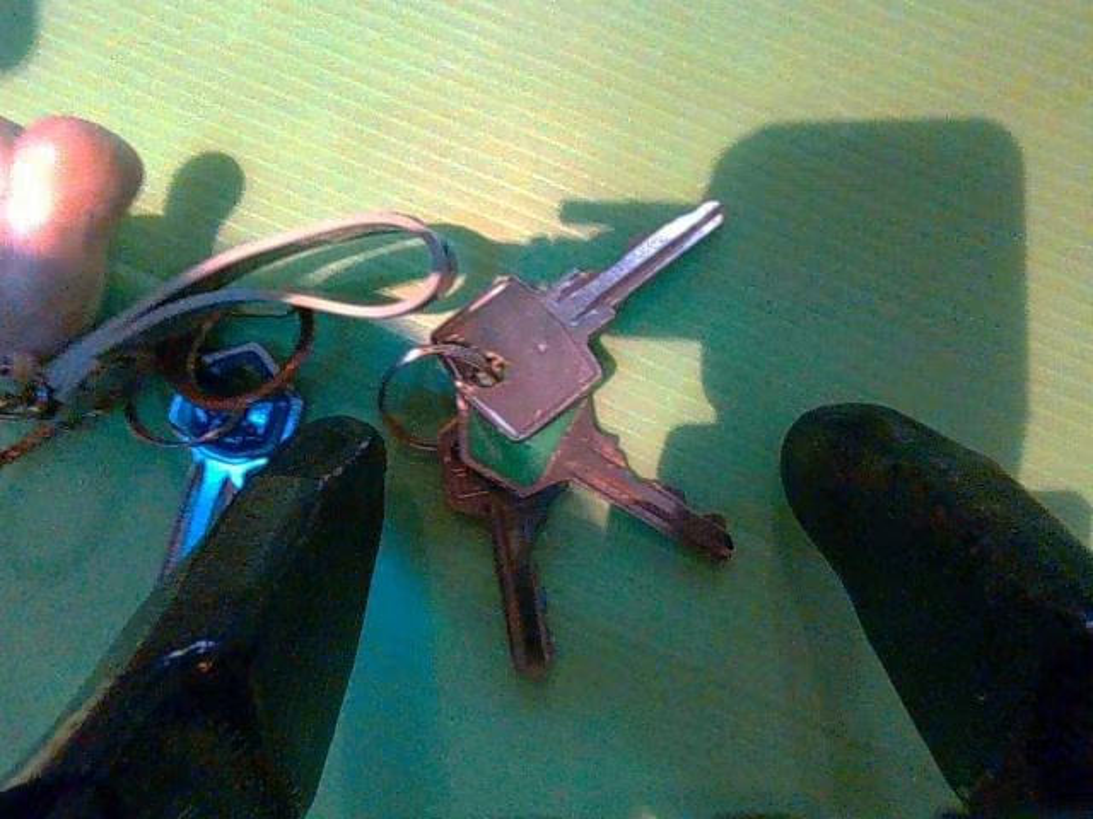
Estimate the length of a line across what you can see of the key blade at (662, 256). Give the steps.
Actual size ≈ 2.9 cm
Edges: (559, 314), (722, 224)
Apparent size = sqrt((722 - 559)^2 + (314 - 224)^2) = 186 px
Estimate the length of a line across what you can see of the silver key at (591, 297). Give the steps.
Actual size ≈ 4.8 cm
Edges: (466, 397), (714, 202)
Apparent size = sqrt((714 - 466)^2 + (397 - 202)^2) = 315 px
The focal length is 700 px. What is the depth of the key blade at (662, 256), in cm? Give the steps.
Depth = focal length * actual size / apparent size = 700 * 2.9 / 186 = 10.9 cm
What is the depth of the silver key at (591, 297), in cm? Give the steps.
Depth = focal length * actual size / apparent size = 700 * 4.8 / 315 = 10.7 cm
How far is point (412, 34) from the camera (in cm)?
11.0
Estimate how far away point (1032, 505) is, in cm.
7.1
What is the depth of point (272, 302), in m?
0.10
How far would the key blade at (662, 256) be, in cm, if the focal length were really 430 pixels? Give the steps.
Depth = focal length * actual size / apparent size = 430 * 2.9 / 186 = 6.7 cm
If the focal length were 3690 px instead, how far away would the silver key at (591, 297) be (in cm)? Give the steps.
Depth = focal length * actual size / apparent size = 3690 * 4.8 / 315 = 56.2 cm
